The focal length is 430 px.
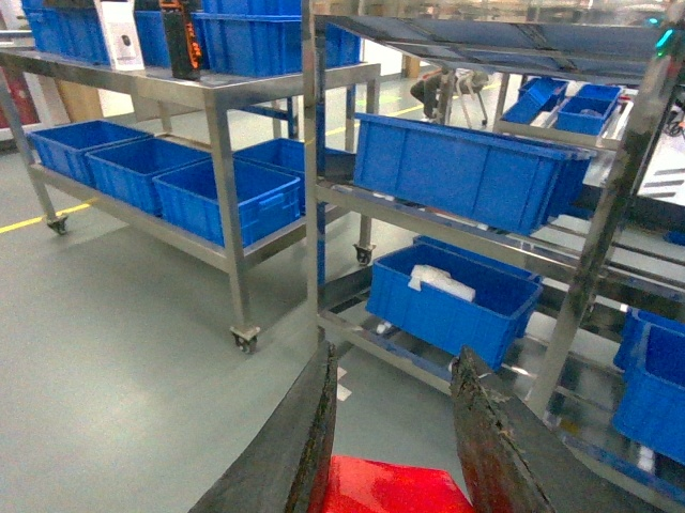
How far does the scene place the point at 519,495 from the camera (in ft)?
0.22

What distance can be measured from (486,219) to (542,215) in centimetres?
10.9

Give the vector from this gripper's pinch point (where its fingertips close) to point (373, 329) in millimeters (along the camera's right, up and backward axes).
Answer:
(71, -182, -1305)

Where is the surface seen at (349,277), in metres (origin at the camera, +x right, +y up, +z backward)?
(0.003, -0.035, -1.452)

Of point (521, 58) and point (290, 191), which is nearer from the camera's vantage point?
point (521, 58)

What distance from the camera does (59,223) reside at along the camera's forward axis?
7.476 feet

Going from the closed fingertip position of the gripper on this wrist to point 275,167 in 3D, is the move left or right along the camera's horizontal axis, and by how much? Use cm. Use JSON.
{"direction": "left", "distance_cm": 28.6}

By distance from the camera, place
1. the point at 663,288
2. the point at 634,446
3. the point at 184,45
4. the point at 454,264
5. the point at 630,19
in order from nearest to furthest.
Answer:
the point at 630,19, the point at 663,288, the point at 634,446, the point at 184,45, the point at 454,264

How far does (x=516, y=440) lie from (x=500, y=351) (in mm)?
1117

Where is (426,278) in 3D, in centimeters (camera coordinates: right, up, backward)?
(21.4, -3.1, -118.2)

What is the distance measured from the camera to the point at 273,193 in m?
1.42

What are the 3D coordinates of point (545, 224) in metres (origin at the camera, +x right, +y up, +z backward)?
(0.418, 0.090, -0.910)

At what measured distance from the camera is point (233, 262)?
4.363ft

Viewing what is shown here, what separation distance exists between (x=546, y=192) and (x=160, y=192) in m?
1.25

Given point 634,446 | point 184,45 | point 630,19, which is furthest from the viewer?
point 184,45

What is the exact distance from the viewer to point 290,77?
126.6 cm

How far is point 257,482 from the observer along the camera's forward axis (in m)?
0.06

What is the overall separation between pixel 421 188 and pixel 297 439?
95.0 cm

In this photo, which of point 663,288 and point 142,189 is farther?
point 142,189

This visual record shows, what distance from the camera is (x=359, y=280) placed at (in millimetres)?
1501

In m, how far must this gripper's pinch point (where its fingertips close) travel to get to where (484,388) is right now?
0.03

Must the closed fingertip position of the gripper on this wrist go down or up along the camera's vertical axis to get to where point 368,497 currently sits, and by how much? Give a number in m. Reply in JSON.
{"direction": "down", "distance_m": 0.022}

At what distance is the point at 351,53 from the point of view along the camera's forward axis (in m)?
1.55

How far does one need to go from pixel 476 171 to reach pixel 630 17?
1.151 feet

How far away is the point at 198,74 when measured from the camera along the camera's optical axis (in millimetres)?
1252

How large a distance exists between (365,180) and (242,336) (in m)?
0.73

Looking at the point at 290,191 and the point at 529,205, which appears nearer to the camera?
the point at 529,205
